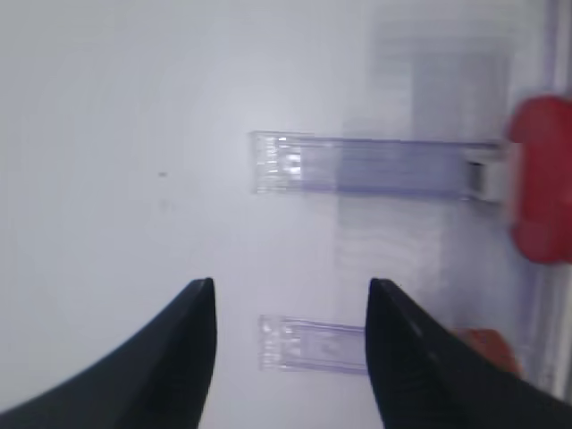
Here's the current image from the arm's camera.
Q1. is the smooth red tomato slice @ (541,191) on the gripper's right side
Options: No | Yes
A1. Yes

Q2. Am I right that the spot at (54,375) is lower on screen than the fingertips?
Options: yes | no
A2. yes

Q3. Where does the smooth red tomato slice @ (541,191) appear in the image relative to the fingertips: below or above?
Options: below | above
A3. above

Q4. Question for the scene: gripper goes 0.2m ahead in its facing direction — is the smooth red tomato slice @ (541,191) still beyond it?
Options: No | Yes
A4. No

